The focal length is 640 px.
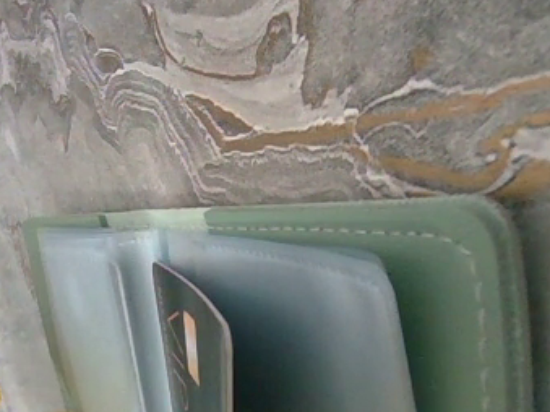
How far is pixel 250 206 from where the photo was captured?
0.103 metres

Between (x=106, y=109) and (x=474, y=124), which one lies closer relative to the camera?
(x=474, y=124)

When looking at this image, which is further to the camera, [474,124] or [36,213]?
[36,213]

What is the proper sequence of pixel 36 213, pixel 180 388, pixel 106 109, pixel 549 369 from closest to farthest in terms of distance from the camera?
1. pixel 549 369
2. pixel 180 388
3. pixel 106 109
4. pixel 36 213

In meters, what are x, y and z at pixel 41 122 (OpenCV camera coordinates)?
(-0.074, -0.026, 0.198)

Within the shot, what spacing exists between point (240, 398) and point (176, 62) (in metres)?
0.062

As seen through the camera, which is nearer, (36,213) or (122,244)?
(122,244)

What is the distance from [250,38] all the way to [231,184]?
0.024m

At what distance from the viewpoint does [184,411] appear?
124 millimetres

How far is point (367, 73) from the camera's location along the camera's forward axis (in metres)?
0.080

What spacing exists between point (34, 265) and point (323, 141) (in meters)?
0.143

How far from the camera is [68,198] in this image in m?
0.183

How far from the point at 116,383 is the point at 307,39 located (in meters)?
0.105

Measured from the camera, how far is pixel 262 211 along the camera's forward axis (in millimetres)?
97

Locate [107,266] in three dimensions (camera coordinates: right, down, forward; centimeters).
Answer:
(-4.0, 1.5, 14.8)

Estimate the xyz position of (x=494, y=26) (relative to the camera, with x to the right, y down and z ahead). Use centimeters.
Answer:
(2.1, -1.7, 6.5)

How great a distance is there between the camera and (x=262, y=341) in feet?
0.322

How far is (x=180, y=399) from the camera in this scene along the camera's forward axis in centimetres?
12.5

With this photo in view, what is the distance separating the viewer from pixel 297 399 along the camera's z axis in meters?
0.092

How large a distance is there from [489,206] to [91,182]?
12.2 cm

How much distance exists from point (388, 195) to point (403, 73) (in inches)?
0.55

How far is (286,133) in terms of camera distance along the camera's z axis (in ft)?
0.308

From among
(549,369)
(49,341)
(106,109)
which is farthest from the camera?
(49,341)
